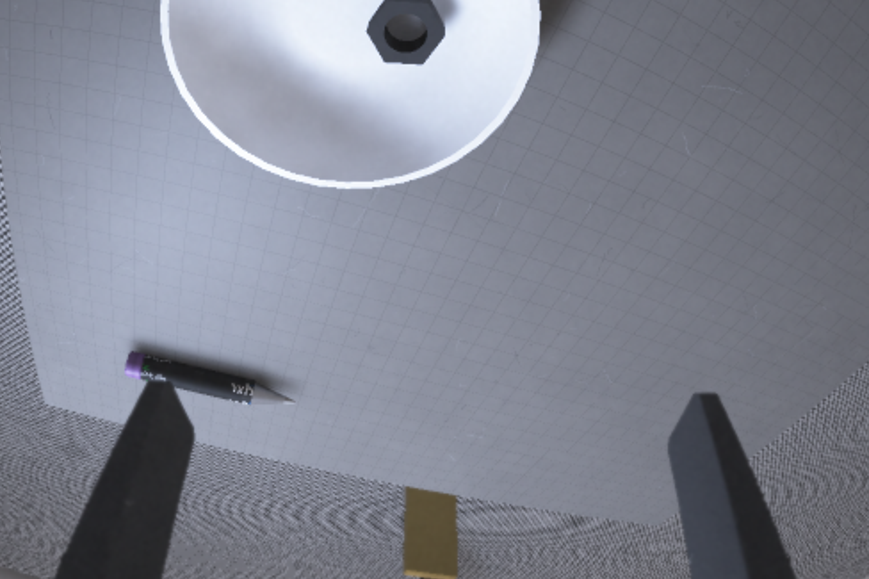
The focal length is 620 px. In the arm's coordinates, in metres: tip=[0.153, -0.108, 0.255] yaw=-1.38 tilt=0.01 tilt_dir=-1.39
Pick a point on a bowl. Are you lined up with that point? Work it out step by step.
Bowl: pixel (317, 65)
Where the gripper would land: (433, 34)
Offset right in the image ≈ -0.046 m
Offset up in the image ≈ -0.018 m
Image right, in the arm's axes = (cos(yaw), sin(yaw)) = (cos(-1.38), sin(-1.38)) = (0.190, -0.982)
Image up, in the arm's axes = (-sin(yaw), cos(yaw)) = (0.982, 0.190)
Move = offset right × image right + offset up × image up = -0.046 × (0.190, -0.982) + (-0.018) × (0.982, 0.190) = (-0.026, 0.042) m
Goal = tip + move = (0.153, -0.108) + (-0.026, 0.042) = (0.127, -0.066) m
Length of the move = √((-0.026)² + 0.042²) = 0.049 m
Lined up (within 0.02 m)? 0.049 ≥ 0.02, so no
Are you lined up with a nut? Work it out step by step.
Nut: pixel (396, 45)
Where the gripper would land: (433, 34)
Offset right in the image ≈ -0.013 m
Offset up in the image ≈ -0.007 m
Image right, in the arm's axes = (cos(yaw), sin(yaw)) = (cos(-1.38), sin(-1.38)) = (0.190, -0.982)
Image up, in the arm's axes = (-sin(yaw), cos(yaw)) = (0.982, 0.190)
Move = offset right × image right + offset up × image up = -0.013 × (0.190, -0.982) + (-0.007) × (0.982, 0.190) = (-0.009, 0.011) m
Goal = tip + move = (0.153, -0.108) + (-0.009, 0.011) = (0.144, -0.097) m
Length of the move = √((-0.009)² + 0.011²) = 0.014 m
Lined up (within 0.02 m)? 0.014 < 0.02, so yes
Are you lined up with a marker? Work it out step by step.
Marker: pixel (202, 380)
Where the gripper would land: (433, 34)
Offset right in the image ≈ -0.144 m
Offset up in the image ≈ -0.216 m
Image right, in the arm's axes = (cos(yaw), sin(yaw)) = (cos(-1.38), sin(-1.38)) = (0.190, -0.982)
Image up, in the arm's axes = (-sin(yaw), cos(yaw)) = (0.982, 0.190)
Move = offset right × image right + offset up × image up = -0.144 × (0.190, -0.982) + (-0.216) × (0.982, 0.190) = (-0.239, 0.100) m
Goal = tip + move = (0.153, -0.108) + (-0.239, 0.100) = (-0.086, -0.008) m
Length of the move = √((-0.239)² + 0.100²) = 0.259 m
Lined up (within 0.02 m)? 0.259 ≥ 0.02, so no
